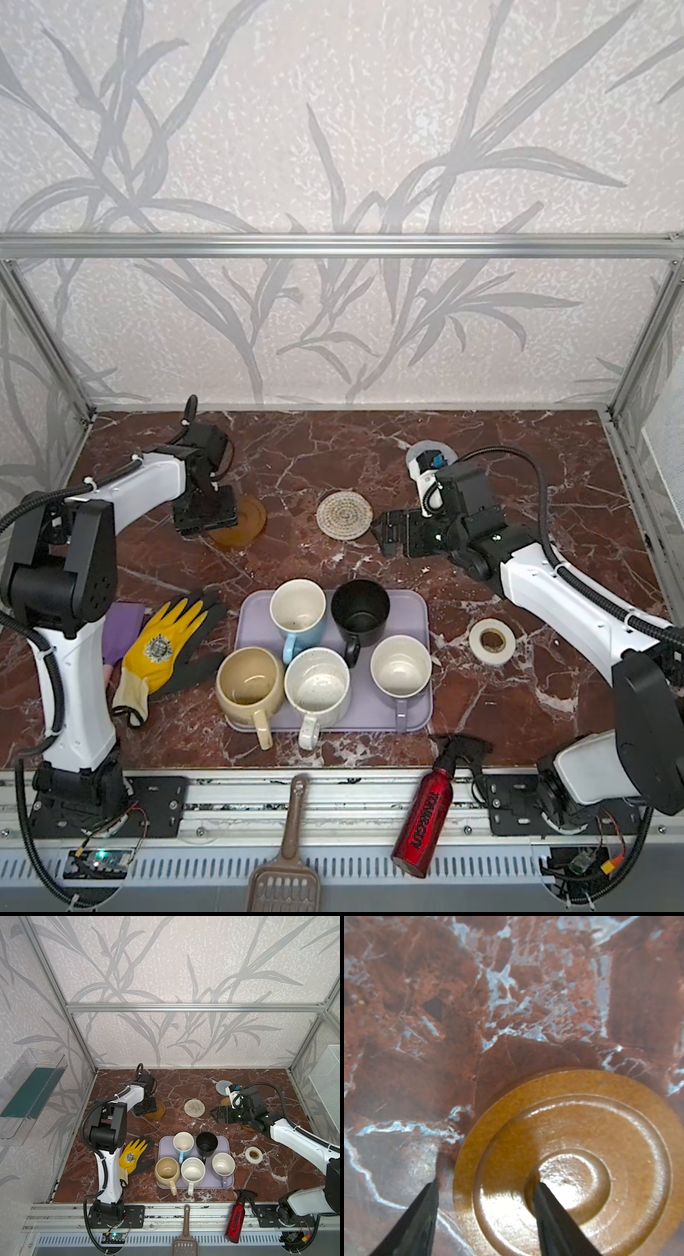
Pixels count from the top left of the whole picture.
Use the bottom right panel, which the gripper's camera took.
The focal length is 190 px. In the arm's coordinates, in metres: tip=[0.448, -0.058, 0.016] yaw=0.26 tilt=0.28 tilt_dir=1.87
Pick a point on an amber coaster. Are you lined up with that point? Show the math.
Amber coaster: pixel (582, 1160)
Spot straight below the gripper: (484, 1195)
Offset right in the image ≈ 0.045 m
Offset up in the image ≈ 0.020 m
Image right, in the arm's axes = (cos(yaw), sin(yaw)) = (cos(0.26), sin(0.26)) = (0.966, 0.257)
Image up, in the arm's axes = (-sin(yaw), cos(yaw)) = (-0.257, 0.966)
Move = offset right · image right + offset up · image up = 0.045 · (0.966, 0.257) + 0.020 · (-0.257, 0.966) = (0.038, 0.031) m
New position = tip + move = (0.448, -0.058) + (0.038, 0.031) = (0.486, -0.027) m
Distance to move = √(0.038² + 0.031²) = 0.049 m
Lined up (within 0.02 m)? 0.049 ≥ 0.02, so no
